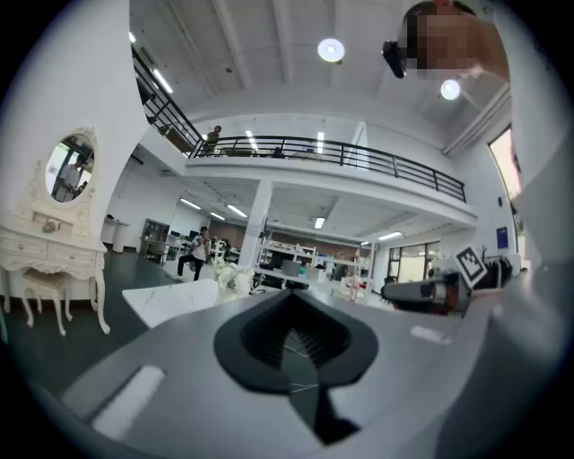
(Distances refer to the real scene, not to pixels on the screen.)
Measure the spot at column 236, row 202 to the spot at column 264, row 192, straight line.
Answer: Approximately 3.18 m.
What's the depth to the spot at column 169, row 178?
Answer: Maybe 3.64 m.
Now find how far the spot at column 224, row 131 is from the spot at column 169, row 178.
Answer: Around 4.39 m.
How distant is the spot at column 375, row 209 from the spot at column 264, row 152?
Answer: That's roughly 3.40 m.
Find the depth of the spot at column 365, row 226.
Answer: Approximately 4.77 m.
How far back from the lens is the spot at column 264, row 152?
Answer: Looks like 3.32 m.
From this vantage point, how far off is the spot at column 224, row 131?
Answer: Roughly 6.15 m.
